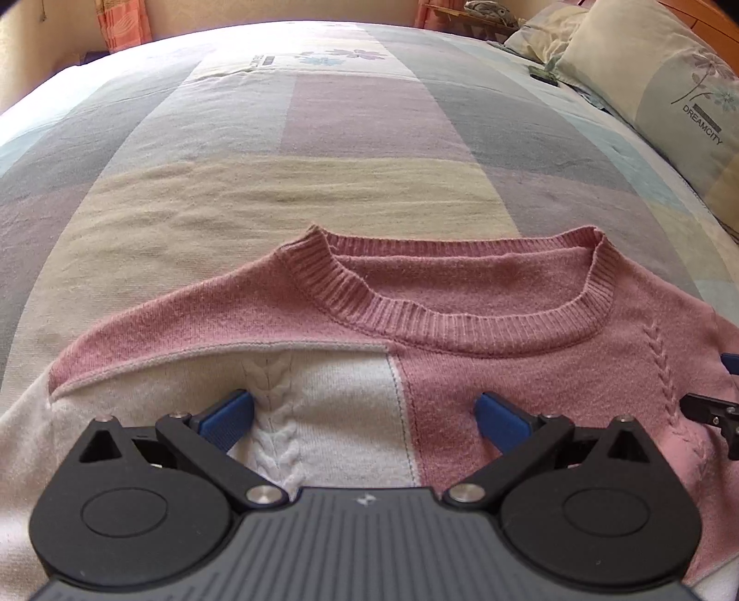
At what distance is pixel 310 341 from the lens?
154 millimetres

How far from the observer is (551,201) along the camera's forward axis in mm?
252

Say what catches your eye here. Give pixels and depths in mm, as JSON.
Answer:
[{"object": "bed", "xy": [323, 138], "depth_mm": 264}]

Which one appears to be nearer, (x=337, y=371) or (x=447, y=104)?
(x=337, y=371)

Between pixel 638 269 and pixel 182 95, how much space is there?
51.0 cm

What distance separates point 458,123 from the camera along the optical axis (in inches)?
12.46

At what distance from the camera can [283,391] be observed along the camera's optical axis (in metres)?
0.14

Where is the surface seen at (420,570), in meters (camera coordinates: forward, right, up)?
(0.042, 0.008, -0.040)

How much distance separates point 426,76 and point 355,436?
1.627ft

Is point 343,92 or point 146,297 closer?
point 146,297

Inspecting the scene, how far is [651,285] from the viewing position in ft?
0.65

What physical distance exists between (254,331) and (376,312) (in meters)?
0.06

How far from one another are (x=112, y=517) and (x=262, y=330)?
117 millimetres

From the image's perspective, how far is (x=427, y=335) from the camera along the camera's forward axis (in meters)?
0.16

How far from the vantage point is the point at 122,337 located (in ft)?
0.44

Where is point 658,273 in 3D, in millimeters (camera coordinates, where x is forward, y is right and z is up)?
(227, 263, 35)

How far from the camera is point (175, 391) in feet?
0.43

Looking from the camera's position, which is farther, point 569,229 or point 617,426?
point 569,229
